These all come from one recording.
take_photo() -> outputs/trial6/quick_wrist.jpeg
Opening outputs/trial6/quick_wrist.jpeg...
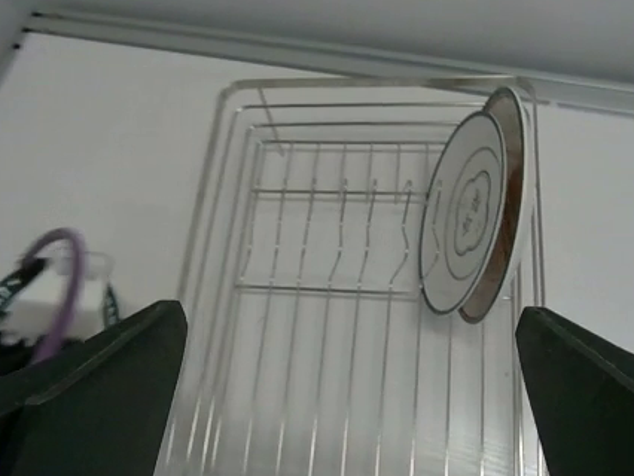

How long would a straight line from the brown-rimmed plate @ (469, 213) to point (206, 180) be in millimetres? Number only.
310

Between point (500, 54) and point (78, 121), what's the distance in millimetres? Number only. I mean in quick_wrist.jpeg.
534

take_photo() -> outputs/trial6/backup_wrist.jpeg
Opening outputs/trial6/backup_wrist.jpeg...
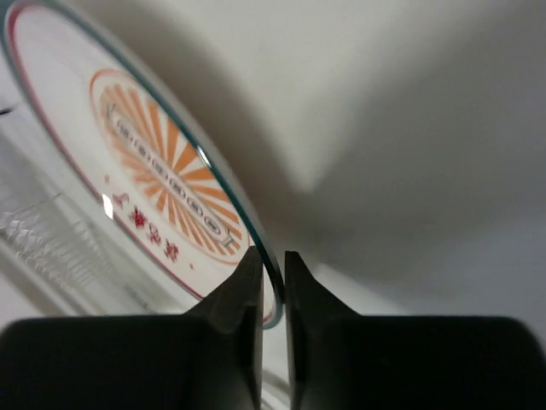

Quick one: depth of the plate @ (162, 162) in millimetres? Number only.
165

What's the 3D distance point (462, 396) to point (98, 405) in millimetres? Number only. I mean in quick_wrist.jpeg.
479

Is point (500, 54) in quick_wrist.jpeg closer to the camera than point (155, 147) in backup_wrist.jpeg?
Nope

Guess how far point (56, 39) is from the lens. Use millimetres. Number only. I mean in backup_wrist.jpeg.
150

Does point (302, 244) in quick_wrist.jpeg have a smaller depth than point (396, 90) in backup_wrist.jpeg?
Nope

